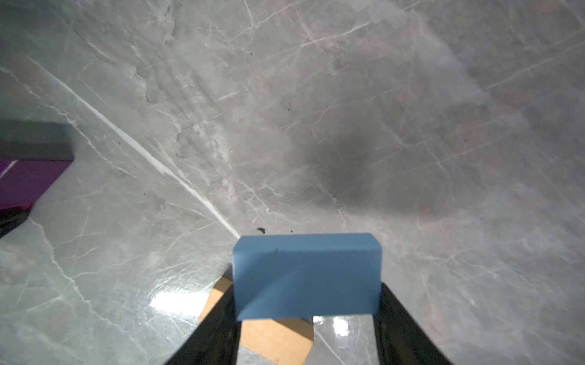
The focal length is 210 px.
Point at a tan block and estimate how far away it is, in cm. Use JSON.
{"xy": [281, 340], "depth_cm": 13.9}
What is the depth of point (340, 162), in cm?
14.5
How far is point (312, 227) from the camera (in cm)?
14.7
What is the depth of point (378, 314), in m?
0.086
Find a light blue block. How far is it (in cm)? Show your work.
Pixel: (299, 275)
Opposite edges: (233, 278), (380, 271)
Span in pixels = sqrt((380 - 233)^2 + (278 - 271)^2) = 147 px
Actual span: about 5.9 cm
Distance from the camera = focal length * actual span / span in pixels = 210 * 5.9 / 147 = 8.4 cm
